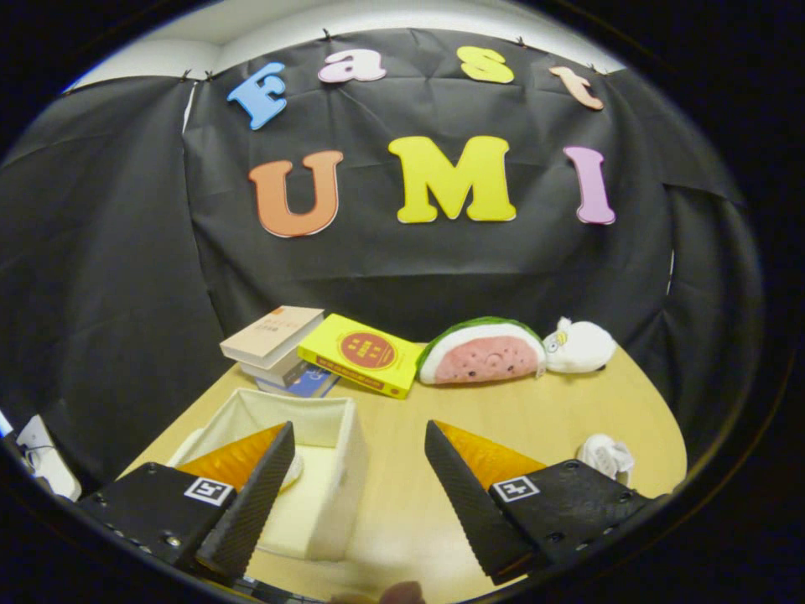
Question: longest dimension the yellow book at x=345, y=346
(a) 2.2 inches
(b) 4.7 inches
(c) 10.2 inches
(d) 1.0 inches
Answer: (c)

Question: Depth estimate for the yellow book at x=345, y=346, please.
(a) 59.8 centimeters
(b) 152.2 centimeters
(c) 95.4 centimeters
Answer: (a)

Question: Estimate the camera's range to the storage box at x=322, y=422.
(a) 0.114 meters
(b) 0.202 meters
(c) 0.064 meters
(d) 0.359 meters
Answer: (d)

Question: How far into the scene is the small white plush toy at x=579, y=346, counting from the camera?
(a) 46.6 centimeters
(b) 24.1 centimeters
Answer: (a)

